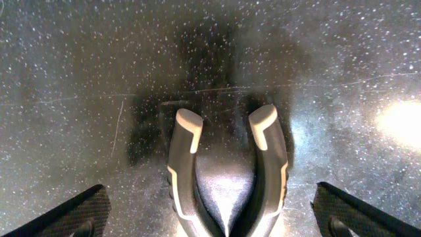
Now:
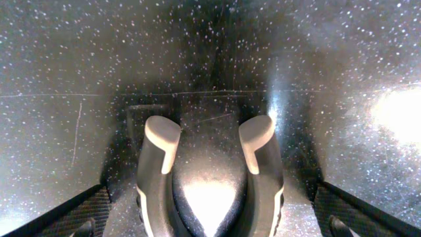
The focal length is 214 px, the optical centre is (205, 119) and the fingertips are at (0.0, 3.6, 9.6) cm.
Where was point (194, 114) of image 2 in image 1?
[212, 107]
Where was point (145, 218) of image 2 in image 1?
[175, 195]
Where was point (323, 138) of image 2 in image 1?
[317, 123]
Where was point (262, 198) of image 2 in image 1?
[271, 171]
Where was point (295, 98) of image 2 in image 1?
[292, 91]
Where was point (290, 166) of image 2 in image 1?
[292, 149]
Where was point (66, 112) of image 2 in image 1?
[110, 110]
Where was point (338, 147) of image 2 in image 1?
[330, 130]
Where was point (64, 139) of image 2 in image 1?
[106, 132]
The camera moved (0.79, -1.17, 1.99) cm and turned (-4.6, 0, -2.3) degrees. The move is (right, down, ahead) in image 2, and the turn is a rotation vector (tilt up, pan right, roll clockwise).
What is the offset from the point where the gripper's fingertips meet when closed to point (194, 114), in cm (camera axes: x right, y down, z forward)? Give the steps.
In image 1: (212, 107)
Lens distortion: small
With the camera's turn undone = (212, 107) rotated by (4.6, 0, 2.3) degrees = (213, 90)
Shift in y = 90 − 114 = -24 px
Pixels from centre = 90 − 119 = -29 px
Depth = (focal length × move down − pixels from centre × move ahead) / shift = (214 × (-1.17) − (-29) × 1.99) / (-24) = (-250.38 − (-57.71)) / (-24) = -192.67 / (-24) = 8.0 cm
Right of the camera = (x − centre x) × depth / focal length = (194 − 205) × 8.0 / 214 = -0.4 cm
Down from the camera = (y − centre y) × depth / focal length = (114 − 119) × 8.0 / 214 = -0.2 cm
Offset = (right, down, depth) − fingertips = (-0.4, -0.2, 8.0) − (0.0, 3.6, 9.6) = (-0.4, -3.8, -1.6) cm
Would closing now pinch that exact spot? no
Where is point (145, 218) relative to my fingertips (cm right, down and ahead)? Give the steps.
In image 1: (175, 195)
Lens distortion: small
With the camera's turn undone = (175, 195) rotated by (4.6, 0, 2.3) degrees = (173, 175)
Shift in y = 175 − 218 = -43 px
Pixels from centre = 175 − 119 = 56 px
Depth = (focal length × move down − pixels from centre × move ahead) / shift = (214 × (-1.17) − 56 × 1.99) / (-43) = (-250.38 − 111.44) / (-43) = -361.82 / (-43) = 8.4 cm
Right of the camera = (x − centre x) × depth / focal length = (145 − 205) × 8.4 / 214 = -2.4 cm
Down from the camera = (y − centre y) × depth / focal length = (218 − 119) × 8.4 / 214 = 3.9 cm
Offset = (right, down, depth) − fingertips = (-2.4, 3.9, 8.4) − (0.0, 3.6, 9.6) = (-2.4, 0.3, -1.2) cm
Would closing now pinch that exact spot? maybe
